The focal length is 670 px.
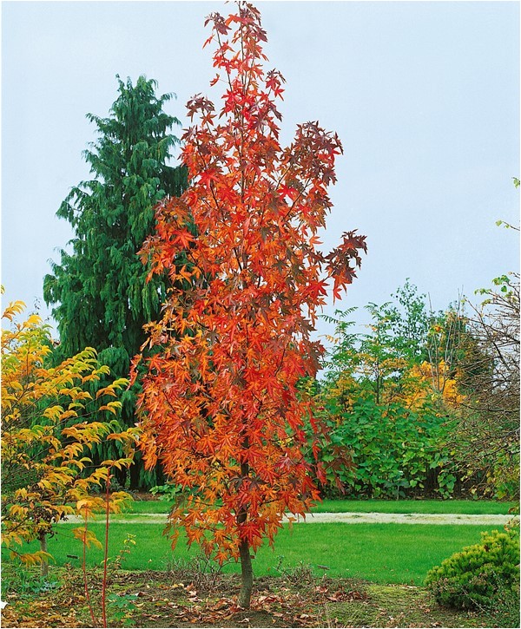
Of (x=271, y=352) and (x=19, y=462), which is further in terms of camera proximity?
(x=19, y=462)

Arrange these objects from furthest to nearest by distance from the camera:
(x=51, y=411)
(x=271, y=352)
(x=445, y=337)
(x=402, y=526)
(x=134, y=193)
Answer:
1. (x=445, y=337)
2. (x=134, y=193)
3. (x=402, y=526)
4. (x=51, y=411)
5. (x=271, y=352)

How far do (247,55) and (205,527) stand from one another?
291cm

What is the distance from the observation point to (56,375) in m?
4.90

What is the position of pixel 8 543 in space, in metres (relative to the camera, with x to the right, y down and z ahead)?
(-1.70, 1.54, 4.48)

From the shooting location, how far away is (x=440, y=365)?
516 inches

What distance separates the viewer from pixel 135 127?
1060 centimetres

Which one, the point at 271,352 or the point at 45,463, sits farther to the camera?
the point at 45,463

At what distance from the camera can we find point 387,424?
922 centimetres

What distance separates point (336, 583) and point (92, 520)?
3.44 metres

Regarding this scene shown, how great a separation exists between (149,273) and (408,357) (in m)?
9.66

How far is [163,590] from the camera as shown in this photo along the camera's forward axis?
14.8 feet

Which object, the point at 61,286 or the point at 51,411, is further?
the point at 61,286

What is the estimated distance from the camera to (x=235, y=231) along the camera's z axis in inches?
152

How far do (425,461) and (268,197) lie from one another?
20.7ft

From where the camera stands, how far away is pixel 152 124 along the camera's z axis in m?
10.5

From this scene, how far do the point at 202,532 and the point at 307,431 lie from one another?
204 inches

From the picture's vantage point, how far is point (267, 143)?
156 inches

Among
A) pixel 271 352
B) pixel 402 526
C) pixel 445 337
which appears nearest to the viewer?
pixel 271 352

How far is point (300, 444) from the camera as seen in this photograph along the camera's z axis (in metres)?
3.85

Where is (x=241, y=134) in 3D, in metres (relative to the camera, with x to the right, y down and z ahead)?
(-0.11, -1.11, 4.09)

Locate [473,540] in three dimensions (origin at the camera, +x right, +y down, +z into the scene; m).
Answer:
(1.89, 2.01, 5.92)

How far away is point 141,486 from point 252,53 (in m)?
7.56
